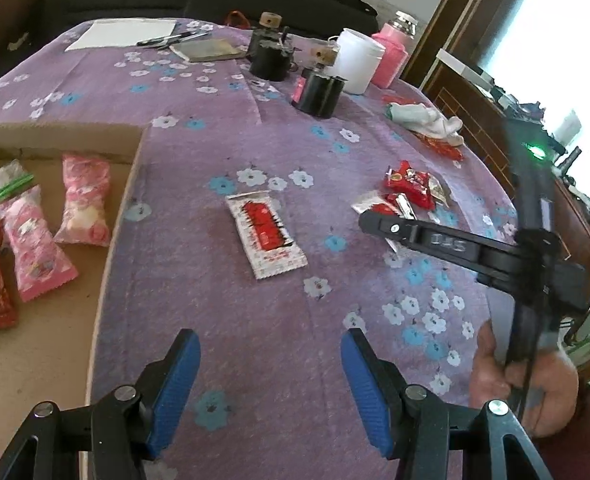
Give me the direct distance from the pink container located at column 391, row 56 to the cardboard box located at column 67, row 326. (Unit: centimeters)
65.1cm.
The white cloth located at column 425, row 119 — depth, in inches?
16.3in.
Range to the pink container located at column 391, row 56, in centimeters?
50.0cm.
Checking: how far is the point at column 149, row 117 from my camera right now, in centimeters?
26.0cm.
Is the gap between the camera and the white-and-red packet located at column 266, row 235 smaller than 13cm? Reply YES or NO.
NO.
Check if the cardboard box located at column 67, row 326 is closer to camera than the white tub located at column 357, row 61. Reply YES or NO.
YES.
